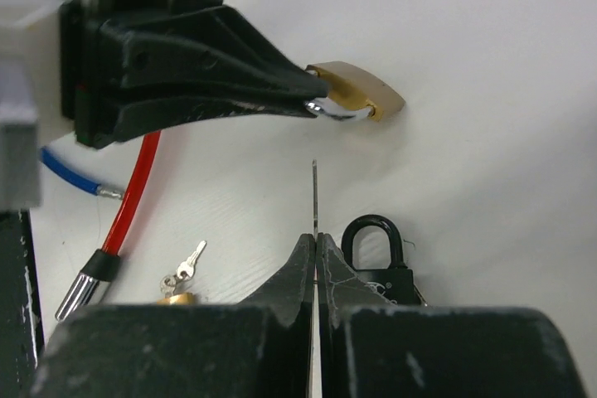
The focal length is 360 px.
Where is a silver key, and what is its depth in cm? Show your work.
Position in the image: (186, 267)
Endpoints: (180, 280), (199, 242)
Apparent span = √((199 − 180)² + (280 − 242)²) = 42 px
Real span ≈ 3.4 cm
Depth = focal length × real span / apparent span = 360 × 3.4 / 42 = 29.1 cm
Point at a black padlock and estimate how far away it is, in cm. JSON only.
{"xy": [389, 279], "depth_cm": 22.3}
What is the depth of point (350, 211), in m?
0.269
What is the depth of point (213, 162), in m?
0.317
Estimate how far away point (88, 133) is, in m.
0.158
